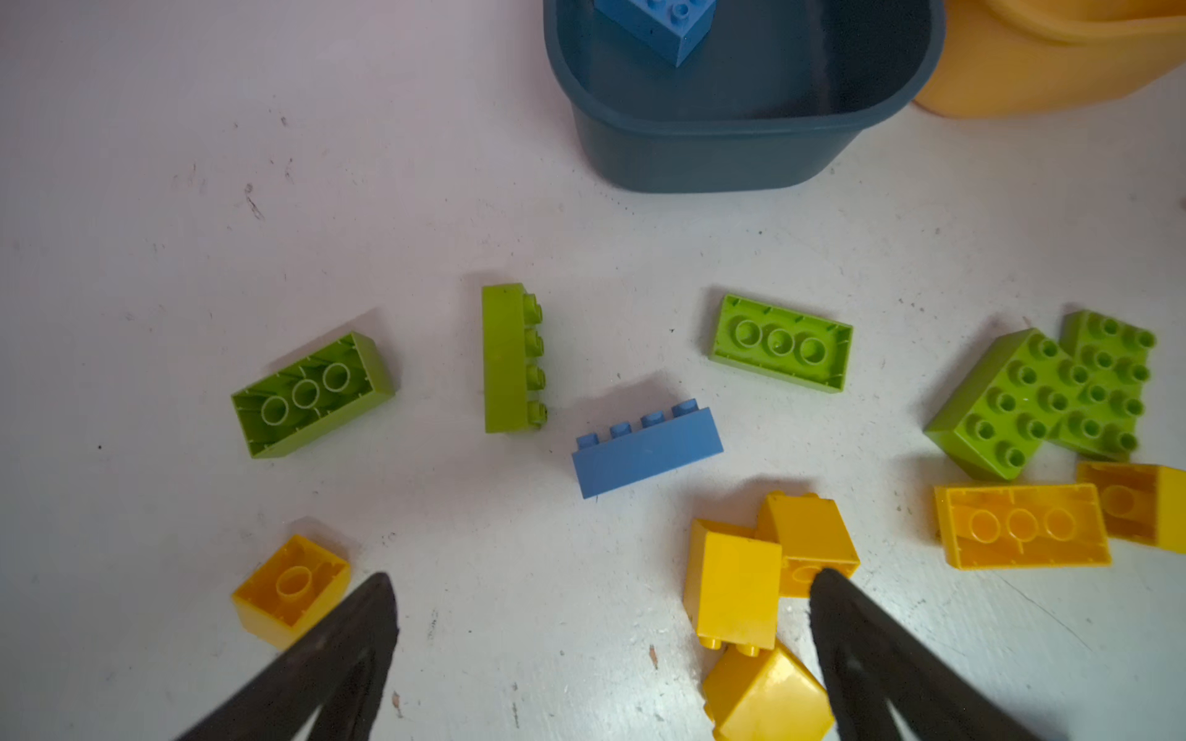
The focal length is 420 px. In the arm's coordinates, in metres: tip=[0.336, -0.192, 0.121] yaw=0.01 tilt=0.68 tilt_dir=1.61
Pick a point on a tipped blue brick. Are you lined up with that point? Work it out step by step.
Tipped blue brick: pixel (644, 449)
Going straight down, the gripper lands at: (598, 526)
Offset right in the picture ≈ 0.020 m
Offset up in the picture ≈ 0.034 m
Picture right, in the arm's axes = (cos(yaw), sin(yaw)) = (cos(0.01), sin(0.01)) = (1.000, 0.010)
Picture up, in the arm's axes = (-sin(yaw), cos(yaw)) = (-0.010, 1.000)
Move = offset right * picture right + offset up * picture up = 0.020 * (1.000, 0.010) + 0.034 * (-0.010, 1.000) = (0.020, 0.034) m
Goal = tip + move = (0.336, -0.192) + (0.020, 0.034) = (0.356, -0.158) m
Distance to move = sqrt(0.020^2 + 0.034^2) = 0.039 m
Lined up (within 0.02 m)? 0.039 >= 0.02, so no
